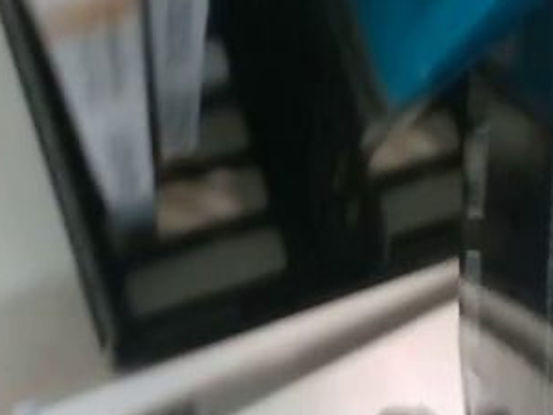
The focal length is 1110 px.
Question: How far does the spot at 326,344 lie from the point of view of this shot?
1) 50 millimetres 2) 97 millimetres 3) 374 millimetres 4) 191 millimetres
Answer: 3) 374 millimetres

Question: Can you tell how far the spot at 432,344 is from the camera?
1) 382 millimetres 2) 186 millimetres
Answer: 1) 382 millimetres

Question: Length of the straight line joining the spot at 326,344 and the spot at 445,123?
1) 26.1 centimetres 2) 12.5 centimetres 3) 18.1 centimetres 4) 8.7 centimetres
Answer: 4) 8.7 centimetres

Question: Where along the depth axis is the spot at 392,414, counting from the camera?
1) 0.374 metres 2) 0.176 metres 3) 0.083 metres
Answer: 1) 0.374 metres

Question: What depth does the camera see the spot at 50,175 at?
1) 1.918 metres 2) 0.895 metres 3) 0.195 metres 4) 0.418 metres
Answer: 4) 0.418 metres

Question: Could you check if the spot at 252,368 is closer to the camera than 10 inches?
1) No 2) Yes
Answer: 1) No

